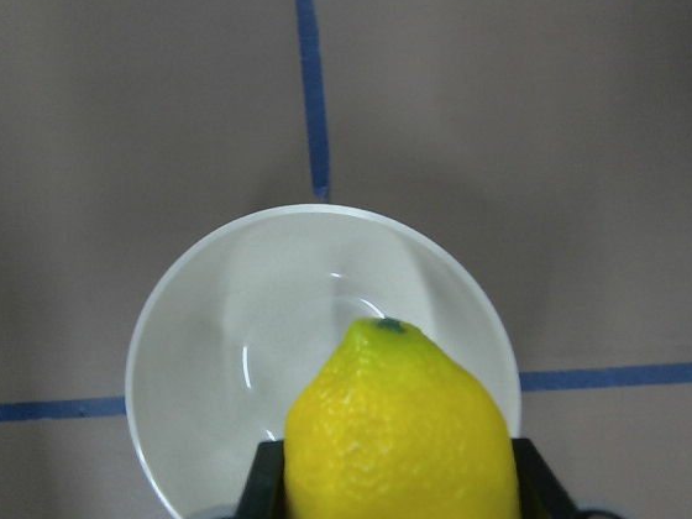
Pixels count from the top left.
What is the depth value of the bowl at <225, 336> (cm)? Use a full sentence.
Seen from the camera, the bowl at <225, 336> lies at a depth of 27.2cm.
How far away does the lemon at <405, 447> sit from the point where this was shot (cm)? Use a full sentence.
In camera coordinates, the lemon at <405, 447> has a depth of 12.8cm.
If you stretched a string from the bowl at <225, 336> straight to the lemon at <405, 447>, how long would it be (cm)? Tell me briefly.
Straight-line distance, the bowl at <225, 336> to the lemon at <405, 447>: 16.0cm.
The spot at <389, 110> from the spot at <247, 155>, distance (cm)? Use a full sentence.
The spot at <389, 110> and the spot at <247, 155> are 7.2cm apart.
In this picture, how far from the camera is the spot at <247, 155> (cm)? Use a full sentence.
Along the camera's viewing axis, the spot at <247, 155> is 28.1cm out.
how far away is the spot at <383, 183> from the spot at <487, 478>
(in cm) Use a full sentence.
The segment joining the spot at <487, 478> and the spot at <383, 183> has a length of 17.0cm.
